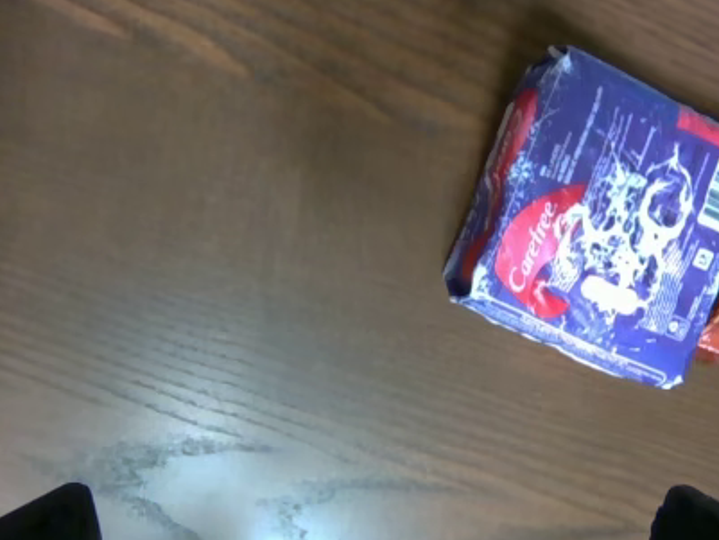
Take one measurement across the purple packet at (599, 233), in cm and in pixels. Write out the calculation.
True size: about 12.4 cm
Edge pixels: (554, 347), (656, 92)
Apparent size = sqrt((656 - 554)^2 + (347 - 92)^2) = 275 px
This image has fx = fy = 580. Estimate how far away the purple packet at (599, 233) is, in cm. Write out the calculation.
Depth = focal length * true size / apparent size = 580 * 12.4 / 275 = 26.2 cm
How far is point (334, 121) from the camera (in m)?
0.297
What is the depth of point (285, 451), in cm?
31.3
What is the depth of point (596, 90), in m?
0.254
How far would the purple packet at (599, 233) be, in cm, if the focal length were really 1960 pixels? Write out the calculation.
Depth = focal length * true size / apparent size = 1960 * 12.4 / 275 = 88.4 cm
